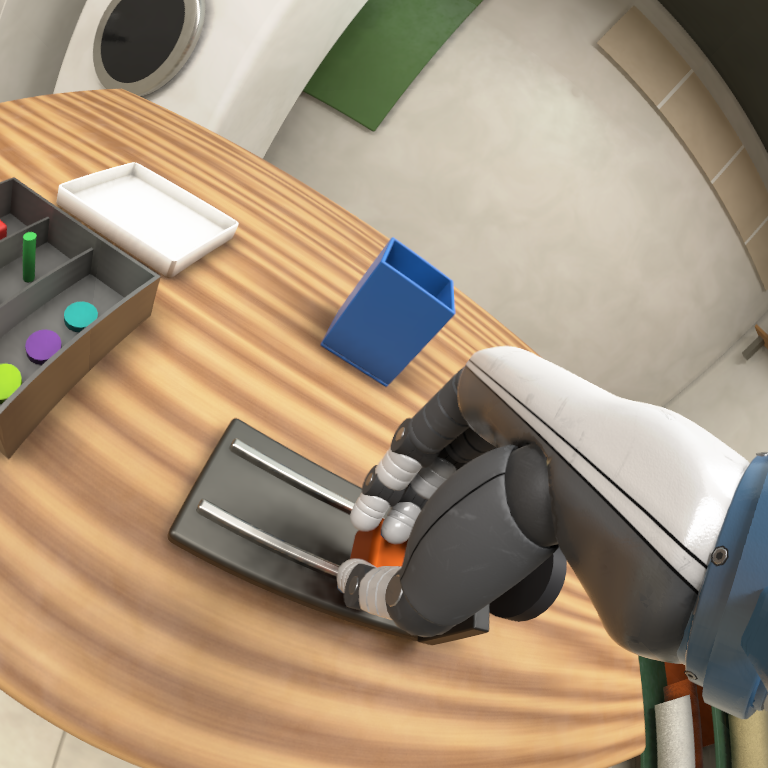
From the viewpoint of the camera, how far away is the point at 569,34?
132.0 centimetres

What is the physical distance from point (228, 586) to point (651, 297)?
3011mm

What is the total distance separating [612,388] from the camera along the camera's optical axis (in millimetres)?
2771

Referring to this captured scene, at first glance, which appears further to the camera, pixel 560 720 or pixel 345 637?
pixel 560 720

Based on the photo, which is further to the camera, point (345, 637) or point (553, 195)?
point (553, 195)

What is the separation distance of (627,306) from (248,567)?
291.2 cm

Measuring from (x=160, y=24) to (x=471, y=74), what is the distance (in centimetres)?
165.8

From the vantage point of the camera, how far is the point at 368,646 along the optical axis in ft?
0.804

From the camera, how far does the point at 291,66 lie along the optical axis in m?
1.271

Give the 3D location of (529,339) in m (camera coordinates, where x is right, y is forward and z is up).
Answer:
(1.081, 2.637, 0.331)

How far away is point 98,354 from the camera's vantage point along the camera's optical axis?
249mm

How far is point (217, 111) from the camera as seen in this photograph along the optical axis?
1125mm

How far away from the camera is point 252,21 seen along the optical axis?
87.9 cm

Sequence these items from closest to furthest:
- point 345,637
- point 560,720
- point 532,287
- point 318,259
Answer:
1. point 345,637
2. point 560,720
3. point 318,259
4. point 532,287

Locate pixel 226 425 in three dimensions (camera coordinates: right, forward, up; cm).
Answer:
(-13.6, 30.4, -3.6)

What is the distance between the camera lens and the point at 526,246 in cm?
222.7

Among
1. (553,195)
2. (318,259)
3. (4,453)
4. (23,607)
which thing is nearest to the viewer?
(23,607)

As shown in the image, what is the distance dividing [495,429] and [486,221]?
7.808 feet

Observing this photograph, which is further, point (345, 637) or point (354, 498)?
point (354, 498)

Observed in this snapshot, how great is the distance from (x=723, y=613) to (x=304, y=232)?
27.62 inches

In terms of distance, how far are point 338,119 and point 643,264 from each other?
2255mm

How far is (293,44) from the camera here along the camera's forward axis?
1118mm

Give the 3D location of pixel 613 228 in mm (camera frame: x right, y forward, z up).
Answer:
(1523, 2023, 1032)
